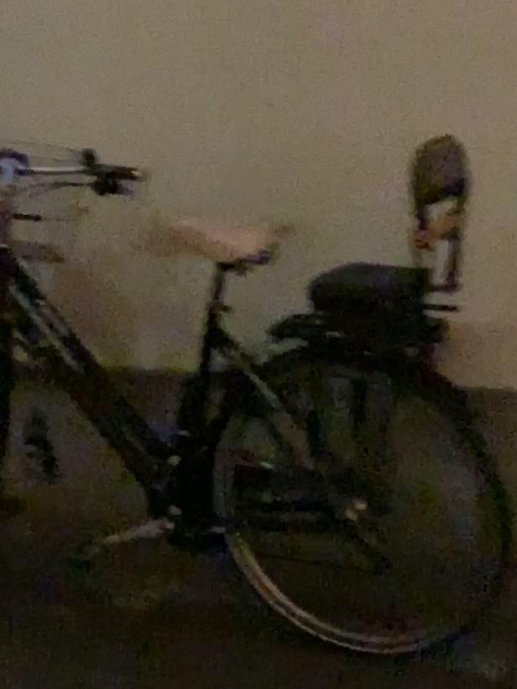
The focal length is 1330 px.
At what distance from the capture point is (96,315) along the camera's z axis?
132 inches

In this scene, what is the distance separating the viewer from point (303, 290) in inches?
111

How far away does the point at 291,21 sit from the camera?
9.65ft

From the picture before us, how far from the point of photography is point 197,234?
272 cm

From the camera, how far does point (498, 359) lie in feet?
9.11

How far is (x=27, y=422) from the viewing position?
3.58 meters

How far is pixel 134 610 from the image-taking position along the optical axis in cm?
315

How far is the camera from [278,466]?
3093mm

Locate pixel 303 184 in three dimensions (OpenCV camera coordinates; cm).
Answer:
(10, -35, 299)

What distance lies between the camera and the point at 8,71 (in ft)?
11.2
